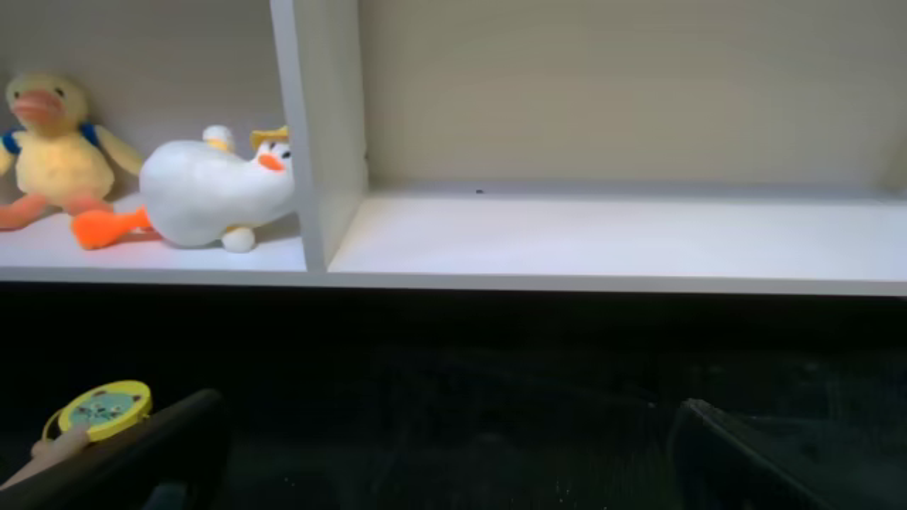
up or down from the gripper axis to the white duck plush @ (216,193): Down
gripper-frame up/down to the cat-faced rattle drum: 14.9 cm down
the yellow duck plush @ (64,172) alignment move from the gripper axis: 30.7 cm to the left, then 3.7 cm down
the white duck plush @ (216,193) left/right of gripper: Left
